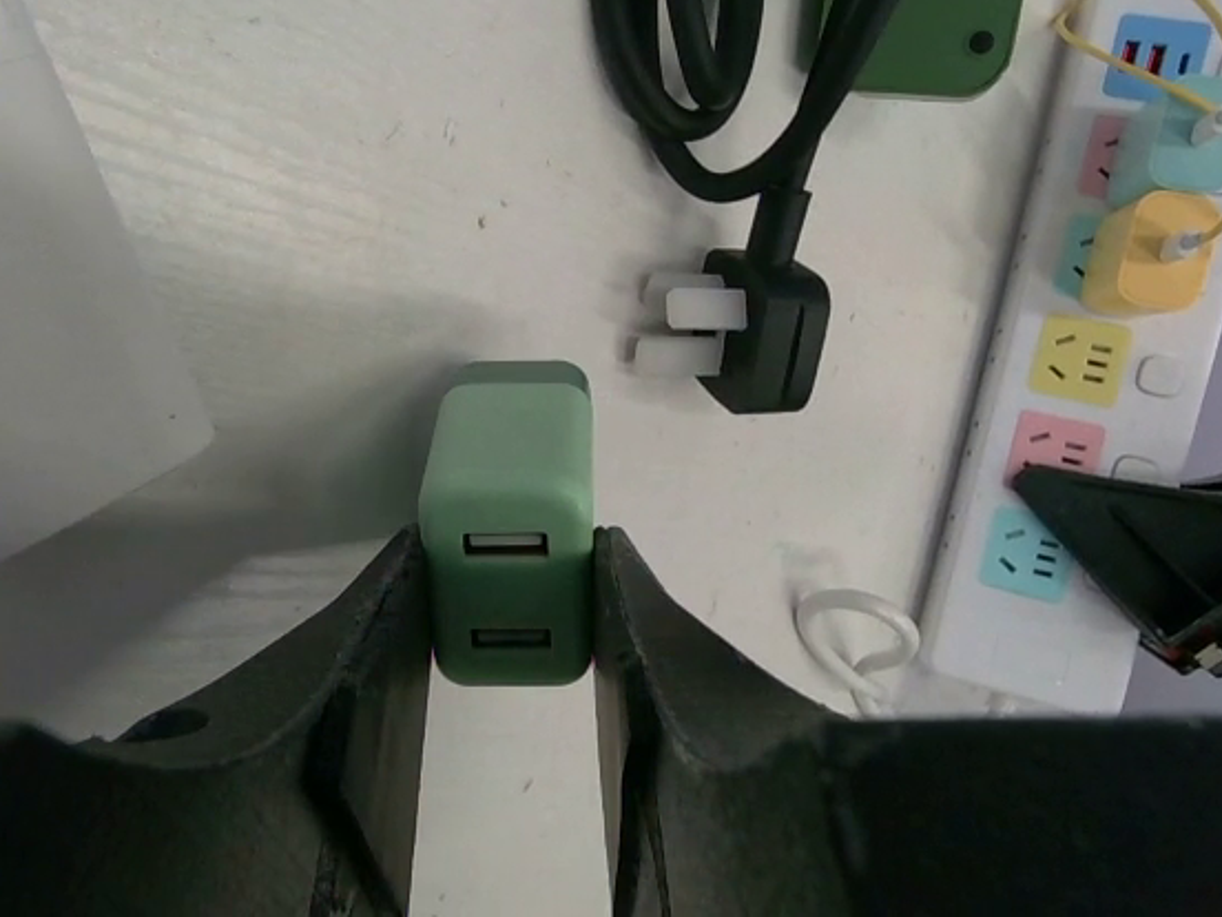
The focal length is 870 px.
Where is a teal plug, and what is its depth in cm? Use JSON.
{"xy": [503, 497], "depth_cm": 12.4}
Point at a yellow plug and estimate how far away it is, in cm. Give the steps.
Position in the image: (1130, 280)
Endpoints: (1138, 312), (1163, 190)
Apparent size = √((1163 - 1138)² + (312 - 190)²) = 125 px
Physical size ≈ 4.7 cm
Distance from the camera = focal length × physical size / apparent size = 870 × 4.7 / 125 = 32.7 cm
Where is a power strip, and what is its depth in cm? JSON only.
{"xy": [1085, 390], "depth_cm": 35.4}
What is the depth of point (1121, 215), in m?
0.34
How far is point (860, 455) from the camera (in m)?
0.31
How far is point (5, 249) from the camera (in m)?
0.11
